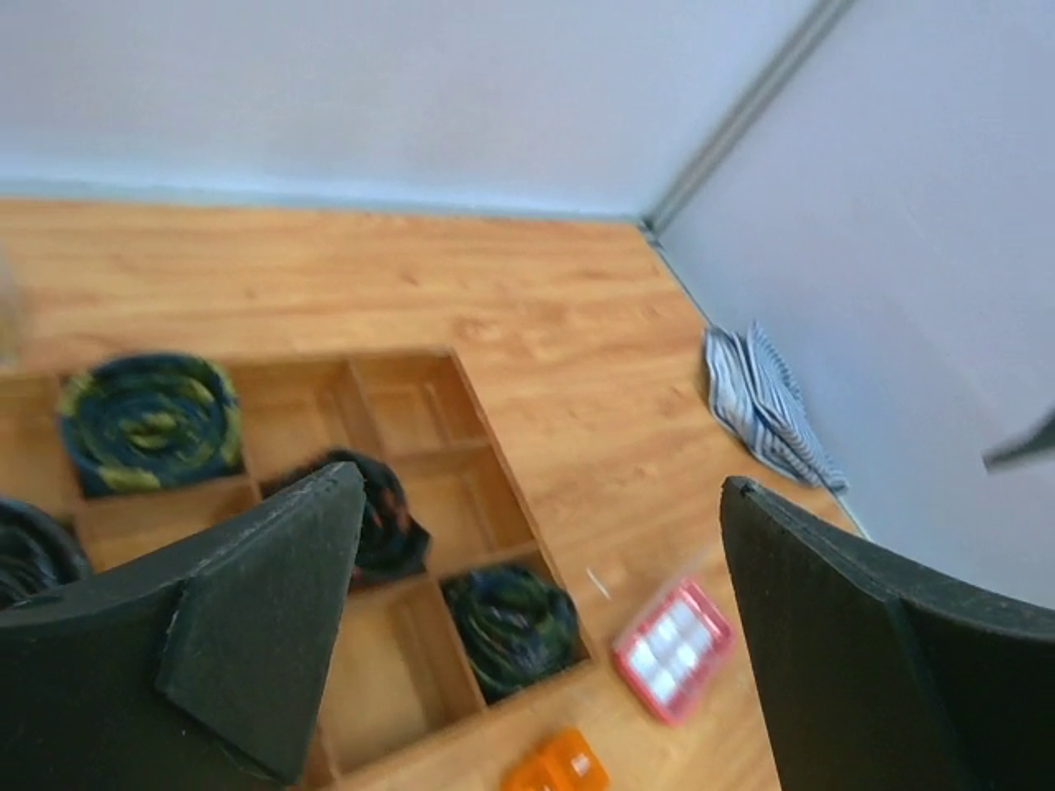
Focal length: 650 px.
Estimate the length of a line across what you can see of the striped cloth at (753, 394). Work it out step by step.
Real span ≈ 20.6 cm
Opposite edges: (721, 330), (796, 480)
Span in the image = √((796 - 721)² + (480 - 330)²) = 168 px
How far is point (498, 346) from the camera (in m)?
0.607
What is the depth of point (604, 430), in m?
0.613
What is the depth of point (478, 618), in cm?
37.1
